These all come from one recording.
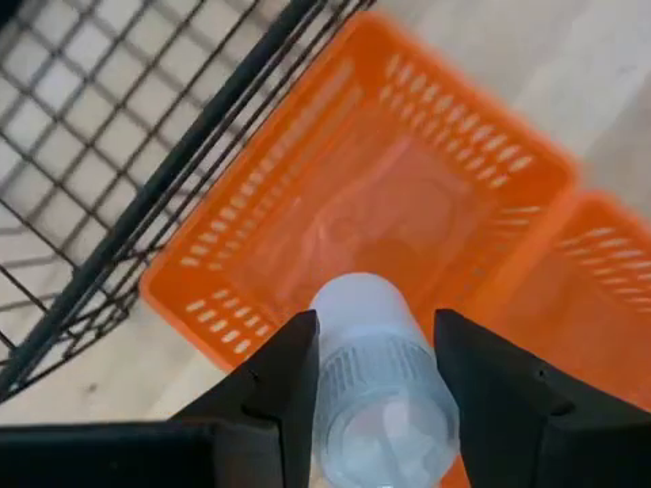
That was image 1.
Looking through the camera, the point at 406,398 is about 8.5cm away.
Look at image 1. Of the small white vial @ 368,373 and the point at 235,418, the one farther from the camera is the small white vial @ 368,373.
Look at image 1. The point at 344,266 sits 23.4cm from the camera.
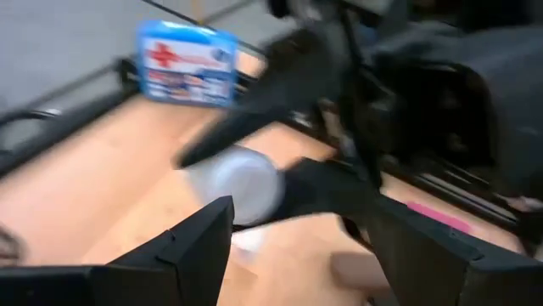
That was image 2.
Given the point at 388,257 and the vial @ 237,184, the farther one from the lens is the vial @ 237,184.
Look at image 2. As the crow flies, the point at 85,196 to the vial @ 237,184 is 32.9cm.
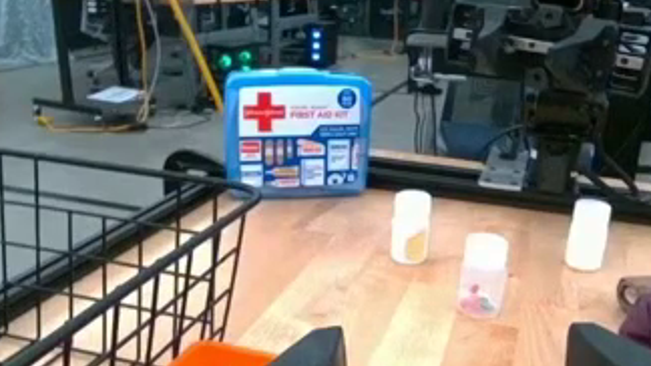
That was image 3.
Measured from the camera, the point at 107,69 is 498.4cm away.
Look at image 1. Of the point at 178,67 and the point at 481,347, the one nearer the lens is the point at 481,347.
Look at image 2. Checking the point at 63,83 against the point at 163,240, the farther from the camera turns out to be the point at 63,83.
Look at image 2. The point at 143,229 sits 34.2cm from the camera.
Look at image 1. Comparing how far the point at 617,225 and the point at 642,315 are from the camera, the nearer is the point at 617,225.
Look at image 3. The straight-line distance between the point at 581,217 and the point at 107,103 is 423.1cm.
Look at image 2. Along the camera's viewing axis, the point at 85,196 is 35.2cm out.
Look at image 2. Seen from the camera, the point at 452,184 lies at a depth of 48.8cm.
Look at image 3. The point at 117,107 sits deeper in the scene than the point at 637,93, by 391.6cm.
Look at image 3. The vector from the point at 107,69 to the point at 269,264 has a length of 474.2cm.
